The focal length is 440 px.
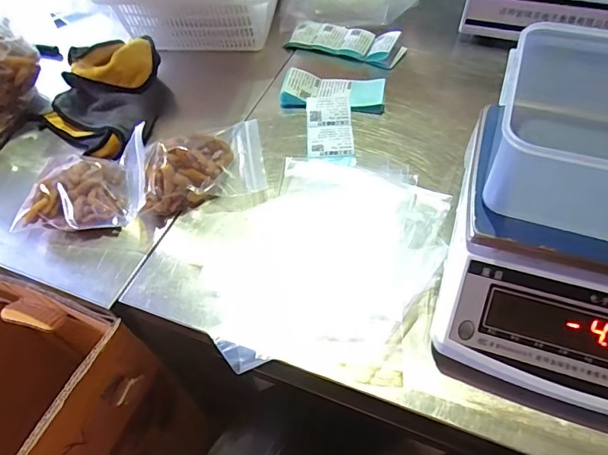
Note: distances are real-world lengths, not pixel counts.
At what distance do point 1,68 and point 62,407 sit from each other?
487 millimetres

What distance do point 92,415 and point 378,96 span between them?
0.565 metres

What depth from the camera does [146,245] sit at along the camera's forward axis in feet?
1.783

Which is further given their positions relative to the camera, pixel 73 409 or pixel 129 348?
pixel 129 348

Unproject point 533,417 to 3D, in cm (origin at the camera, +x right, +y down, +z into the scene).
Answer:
(20.8, 17.2, 40.2)

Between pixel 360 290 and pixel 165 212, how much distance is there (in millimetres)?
262

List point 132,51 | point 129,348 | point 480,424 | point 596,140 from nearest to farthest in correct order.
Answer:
point 480,424
point 596,140
point 129,348
point 132,51

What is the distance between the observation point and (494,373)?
15.95 inches

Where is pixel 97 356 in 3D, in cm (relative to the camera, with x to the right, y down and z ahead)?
(-22.7, 14.2, 48.8)

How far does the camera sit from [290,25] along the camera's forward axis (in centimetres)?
83.2

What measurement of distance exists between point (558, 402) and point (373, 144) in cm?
36.7

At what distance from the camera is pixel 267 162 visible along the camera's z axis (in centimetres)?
61.7

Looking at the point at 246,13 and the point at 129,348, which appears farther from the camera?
the point at 246,13

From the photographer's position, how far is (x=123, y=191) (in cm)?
57.4

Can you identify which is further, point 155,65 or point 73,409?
point 155,65

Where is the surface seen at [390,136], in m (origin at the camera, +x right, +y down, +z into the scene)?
(0.122, -0.128, 0.627)

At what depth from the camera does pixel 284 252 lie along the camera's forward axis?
1.728 ft

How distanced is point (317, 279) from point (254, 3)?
1.515 feet

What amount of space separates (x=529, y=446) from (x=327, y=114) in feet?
1.505

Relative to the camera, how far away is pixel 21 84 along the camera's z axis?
2.198ft

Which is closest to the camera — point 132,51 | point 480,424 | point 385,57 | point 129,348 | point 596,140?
point 480,424

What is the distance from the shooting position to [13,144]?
65.6cm

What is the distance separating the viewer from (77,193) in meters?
0.541
